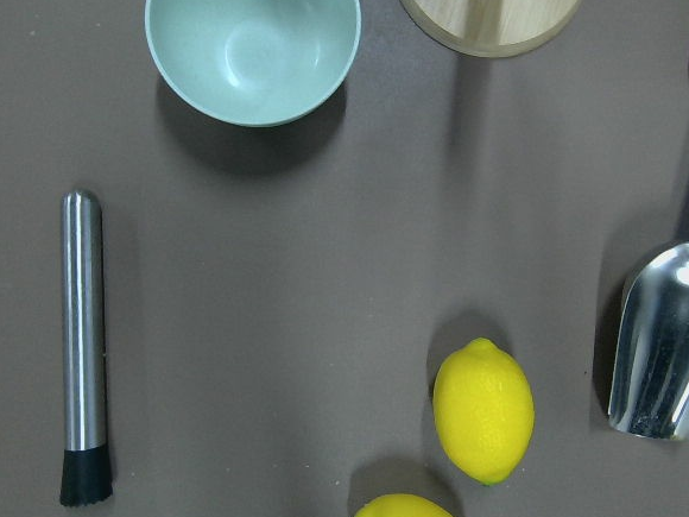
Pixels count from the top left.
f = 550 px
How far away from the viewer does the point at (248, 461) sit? Around 39.1 cm
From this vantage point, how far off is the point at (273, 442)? Around 39.2 cm
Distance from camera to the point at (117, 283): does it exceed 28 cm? Yep
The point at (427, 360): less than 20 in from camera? Yep
